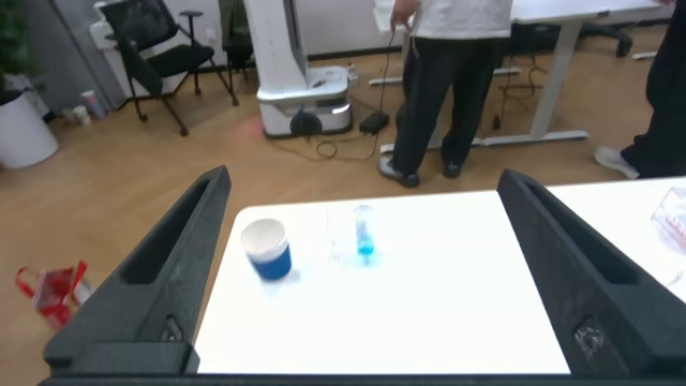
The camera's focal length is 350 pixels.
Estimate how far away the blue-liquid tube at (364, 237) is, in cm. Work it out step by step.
True size ≈ 8.3 cm
Edges: (363, 206), (365, 256)
Apparent size = √((365 − 363)² + (256 − 206)²) = 50 px
Depth = focal length × true size / apparent size = 350 × 8.3 / 50 = 58.1 cm
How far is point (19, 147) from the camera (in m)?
2.26
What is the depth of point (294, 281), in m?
0.57
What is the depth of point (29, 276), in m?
1.59
